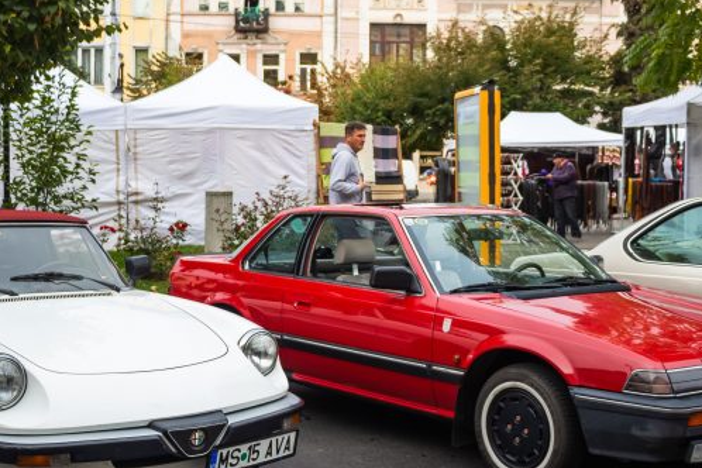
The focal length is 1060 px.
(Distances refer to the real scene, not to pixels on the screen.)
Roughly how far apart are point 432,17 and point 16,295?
46032 mm

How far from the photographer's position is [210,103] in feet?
59.8

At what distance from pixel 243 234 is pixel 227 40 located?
37491 mm

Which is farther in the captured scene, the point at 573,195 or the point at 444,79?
the point at 444,79

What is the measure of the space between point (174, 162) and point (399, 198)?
4.31m

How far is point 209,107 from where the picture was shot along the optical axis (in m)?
18.1

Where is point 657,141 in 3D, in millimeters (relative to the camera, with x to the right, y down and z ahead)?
(6946, -2097, 24031)

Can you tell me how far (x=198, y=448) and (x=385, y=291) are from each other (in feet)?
6.48

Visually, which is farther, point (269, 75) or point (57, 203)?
point (269, 75)

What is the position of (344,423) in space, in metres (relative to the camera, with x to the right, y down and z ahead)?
(-0.04, 1.21, 6.79)

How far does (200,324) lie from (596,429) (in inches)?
77.3

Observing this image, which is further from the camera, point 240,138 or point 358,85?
point 358,85

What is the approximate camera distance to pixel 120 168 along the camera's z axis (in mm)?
18311

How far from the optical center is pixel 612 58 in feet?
125

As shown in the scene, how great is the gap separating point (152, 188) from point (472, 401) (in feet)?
44.0

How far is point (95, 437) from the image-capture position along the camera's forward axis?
4305 mm

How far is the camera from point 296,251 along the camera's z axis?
690 centimetres

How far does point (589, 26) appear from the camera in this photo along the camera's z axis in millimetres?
51594

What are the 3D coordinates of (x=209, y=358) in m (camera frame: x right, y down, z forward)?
(-0.65, 0.57, 4.86)

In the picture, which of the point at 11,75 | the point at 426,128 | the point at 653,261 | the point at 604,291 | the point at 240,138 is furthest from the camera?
the point at 426,128

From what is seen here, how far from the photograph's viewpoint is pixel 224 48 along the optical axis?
49.9m

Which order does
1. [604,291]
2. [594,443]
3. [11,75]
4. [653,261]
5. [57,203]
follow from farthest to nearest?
[57,203] > [11,75] > [653,261] > [604,291] > [594,443]

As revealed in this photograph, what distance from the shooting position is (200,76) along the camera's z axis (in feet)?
63.0
